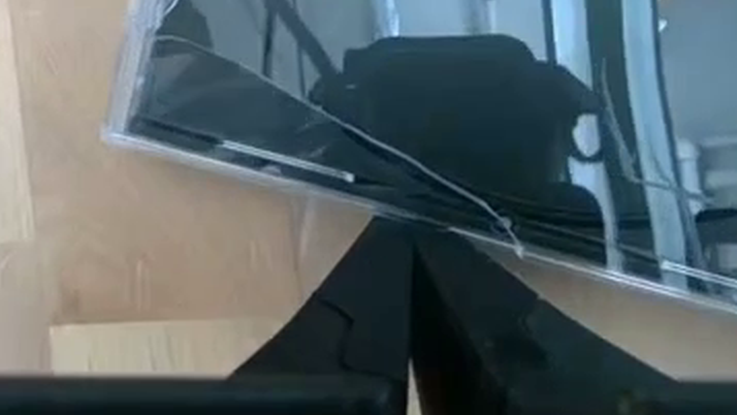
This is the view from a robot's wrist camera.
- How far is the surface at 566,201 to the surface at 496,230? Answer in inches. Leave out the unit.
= 0.4
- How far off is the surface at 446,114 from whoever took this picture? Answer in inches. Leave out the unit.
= 3.9
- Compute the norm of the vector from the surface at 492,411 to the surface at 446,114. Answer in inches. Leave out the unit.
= 1.8
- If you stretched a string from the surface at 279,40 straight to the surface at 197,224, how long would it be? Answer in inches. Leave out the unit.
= 1.2
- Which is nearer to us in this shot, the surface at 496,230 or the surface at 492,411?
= surface at 492,411
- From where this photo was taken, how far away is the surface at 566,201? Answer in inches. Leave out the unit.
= 3.9
